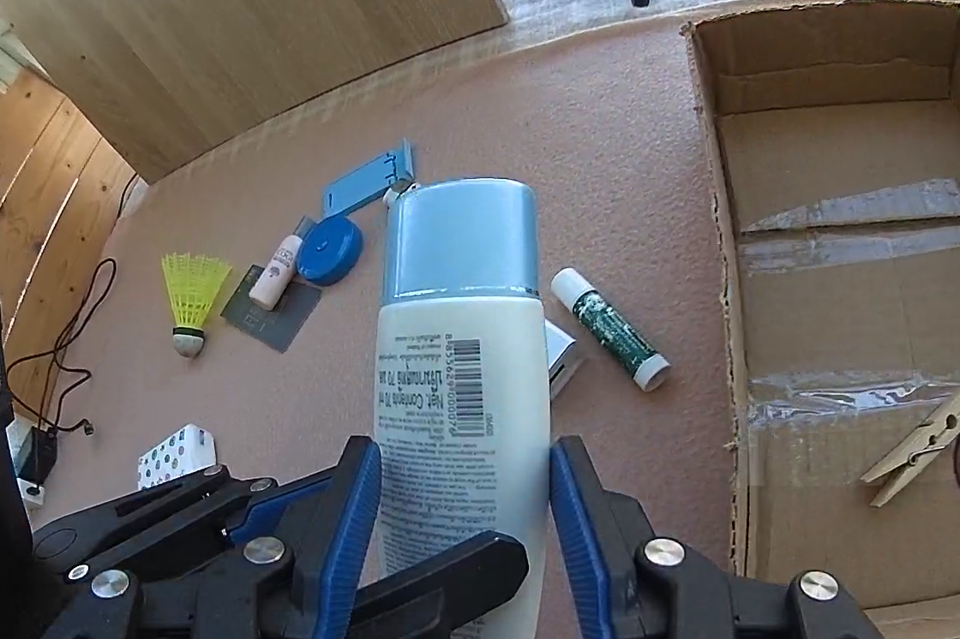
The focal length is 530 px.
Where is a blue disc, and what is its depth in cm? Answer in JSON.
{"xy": [333, 243], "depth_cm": 34.5}
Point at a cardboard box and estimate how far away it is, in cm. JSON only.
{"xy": [914, 235], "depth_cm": 17.4}
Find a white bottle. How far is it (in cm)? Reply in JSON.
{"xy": [461, 383], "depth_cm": 11.6}
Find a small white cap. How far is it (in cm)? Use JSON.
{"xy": [571, 282], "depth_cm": 24.4}
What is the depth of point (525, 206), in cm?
12.8
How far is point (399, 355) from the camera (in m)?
0.123
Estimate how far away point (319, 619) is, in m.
0.068
